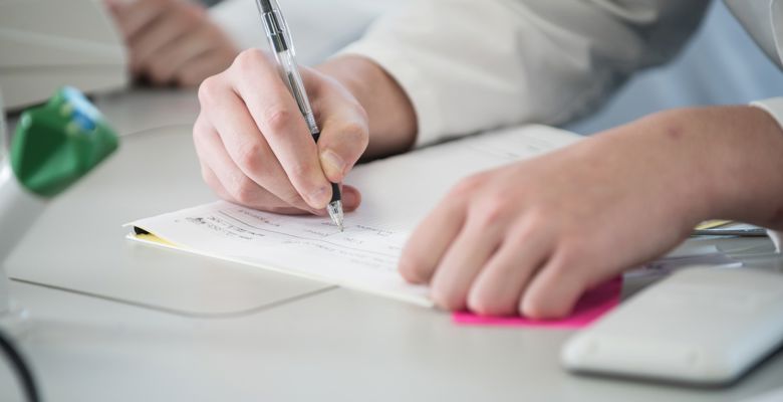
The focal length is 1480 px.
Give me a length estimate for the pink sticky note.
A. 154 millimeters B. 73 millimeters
B.
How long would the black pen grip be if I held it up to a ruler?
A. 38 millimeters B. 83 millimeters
A.
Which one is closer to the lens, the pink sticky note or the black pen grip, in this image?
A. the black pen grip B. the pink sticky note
B.
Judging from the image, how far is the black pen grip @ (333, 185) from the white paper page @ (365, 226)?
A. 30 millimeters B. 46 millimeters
A.
